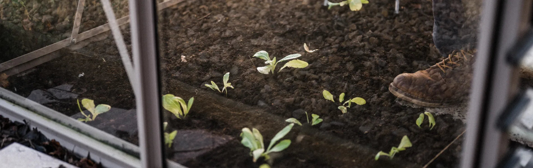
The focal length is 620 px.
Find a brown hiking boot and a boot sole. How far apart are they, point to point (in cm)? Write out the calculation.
Brown hiking boot: at (436, 82), depth ≈ 162.0 cm
Boot sole: at (415, 98), depth ≈ 167.6 cm
Gap in the image plane ≈ 6.1 cm
Depth gap = 167.6 - 162.0 = 5.6 cm
Total distance = √(gap in the image plane² + depth gap²) = √(6.1² + 5.6²) = 8.3 cm
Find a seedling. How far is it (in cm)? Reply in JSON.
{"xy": [275, 62], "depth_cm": 185.0}
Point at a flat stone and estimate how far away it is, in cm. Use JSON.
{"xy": [114, 121], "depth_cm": 158.4}
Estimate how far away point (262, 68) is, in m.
1.819
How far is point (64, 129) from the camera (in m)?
1.687
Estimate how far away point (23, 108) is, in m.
1.792
